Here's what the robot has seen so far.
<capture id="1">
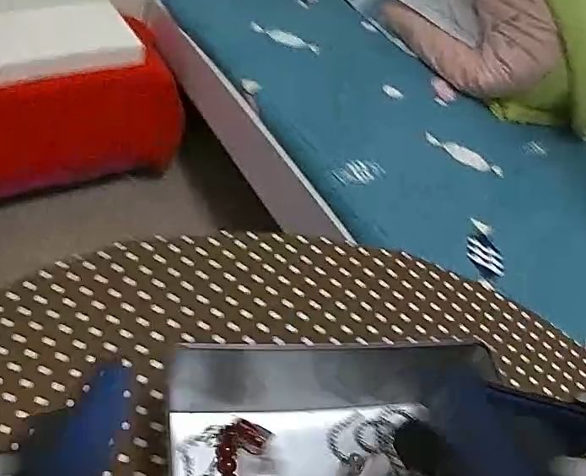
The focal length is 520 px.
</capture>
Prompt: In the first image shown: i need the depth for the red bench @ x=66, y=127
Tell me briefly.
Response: It's about 106.4 cm away.

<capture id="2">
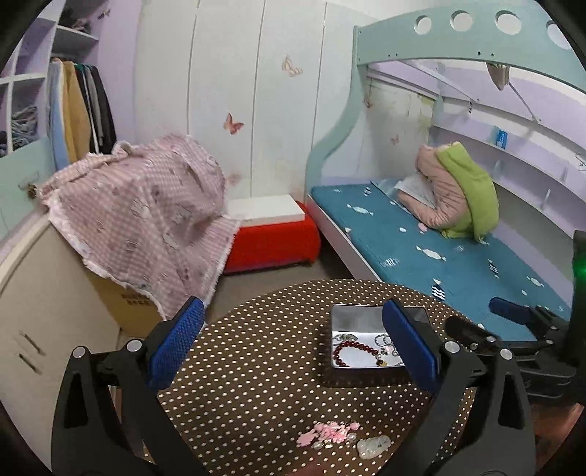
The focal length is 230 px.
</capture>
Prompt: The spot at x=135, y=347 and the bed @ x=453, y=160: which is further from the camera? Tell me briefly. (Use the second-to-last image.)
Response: The bed @ x=453, y=160, by depth.

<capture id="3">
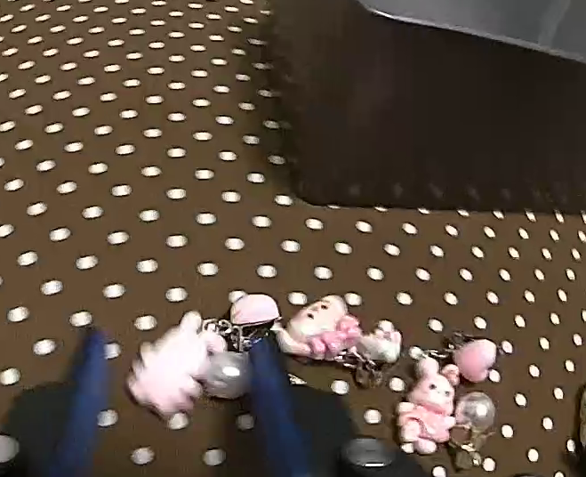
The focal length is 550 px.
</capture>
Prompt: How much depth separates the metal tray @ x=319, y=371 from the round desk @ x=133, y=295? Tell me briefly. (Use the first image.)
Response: Approximately 6.0 cm.

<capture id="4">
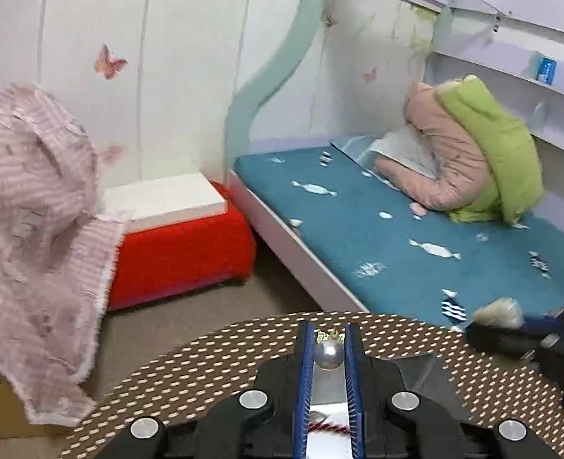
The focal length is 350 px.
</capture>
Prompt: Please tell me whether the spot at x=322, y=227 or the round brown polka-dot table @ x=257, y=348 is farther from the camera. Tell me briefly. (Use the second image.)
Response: the spot at x=322, y=227

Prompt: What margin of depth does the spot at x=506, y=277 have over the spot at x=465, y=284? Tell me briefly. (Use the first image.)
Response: 44.4 cm farther.

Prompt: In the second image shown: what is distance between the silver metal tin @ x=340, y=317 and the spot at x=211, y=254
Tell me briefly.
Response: It's about 92.3 cm.

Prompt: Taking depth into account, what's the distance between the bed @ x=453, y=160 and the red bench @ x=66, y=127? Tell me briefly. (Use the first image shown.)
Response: They're about 83.7 cm apart.

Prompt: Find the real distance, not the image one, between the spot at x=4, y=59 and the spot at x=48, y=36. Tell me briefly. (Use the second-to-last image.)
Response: Looks like 2.2 cm.

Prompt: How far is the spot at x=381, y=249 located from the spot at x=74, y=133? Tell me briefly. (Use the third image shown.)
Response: 10.4 cm or so.

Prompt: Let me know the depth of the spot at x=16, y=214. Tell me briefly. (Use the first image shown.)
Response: Roughly 113.7 cm from the viewpoint.

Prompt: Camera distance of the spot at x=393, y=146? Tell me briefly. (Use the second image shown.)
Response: Roughly 156.4 cm from the viewpoint.

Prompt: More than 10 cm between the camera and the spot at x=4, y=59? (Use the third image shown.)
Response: Yes.

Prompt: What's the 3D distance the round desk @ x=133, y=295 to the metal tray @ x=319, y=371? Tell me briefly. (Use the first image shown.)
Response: Looks like 11.7 cm.

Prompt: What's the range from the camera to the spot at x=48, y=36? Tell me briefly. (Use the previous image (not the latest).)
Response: It's roughly 19.0 cm from the lens.

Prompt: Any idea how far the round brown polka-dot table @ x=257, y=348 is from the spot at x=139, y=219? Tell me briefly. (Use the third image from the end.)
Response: Straight line: 55.3 cm.

